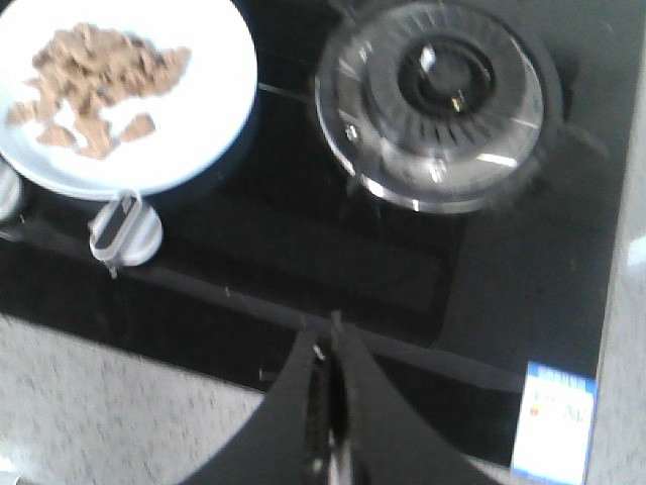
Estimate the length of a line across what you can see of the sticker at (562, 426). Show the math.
Physical size: about 4.7 cm
Endpoints: (518, 419), (592, 431)
Size in the image = sqrt((592 - 518)^2 + (431 - 419)^2) = 75 px
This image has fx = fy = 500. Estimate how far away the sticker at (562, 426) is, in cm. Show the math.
Depth = focal length * physical size / size in the image = 500 * 4.7 / 75 = 31.3 cm
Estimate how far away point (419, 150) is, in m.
0.338
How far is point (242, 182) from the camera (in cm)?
34.7
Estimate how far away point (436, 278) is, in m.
0.336
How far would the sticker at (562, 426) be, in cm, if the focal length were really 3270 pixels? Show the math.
Depth = focal length * physical size / size in the image = 3270 * 4.7 / 75 = 204.9 cm
